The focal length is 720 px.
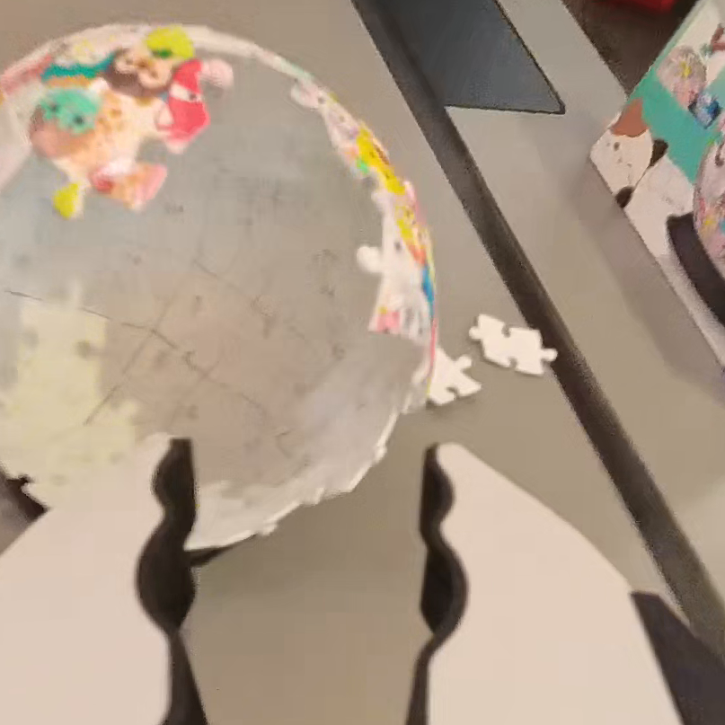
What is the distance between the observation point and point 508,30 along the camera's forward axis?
527 millimetres

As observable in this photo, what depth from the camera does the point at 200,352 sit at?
14.5 cm

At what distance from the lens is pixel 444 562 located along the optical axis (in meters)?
0.10

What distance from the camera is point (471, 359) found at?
330 mm

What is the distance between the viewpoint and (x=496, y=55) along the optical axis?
500mm

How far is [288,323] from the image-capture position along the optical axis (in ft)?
0.49

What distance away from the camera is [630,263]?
0.42m

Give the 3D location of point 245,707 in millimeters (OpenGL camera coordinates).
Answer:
(-36, -106, -200)

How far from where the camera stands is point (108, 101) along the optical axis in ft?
0.47

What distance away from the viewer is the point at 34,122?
142 mm
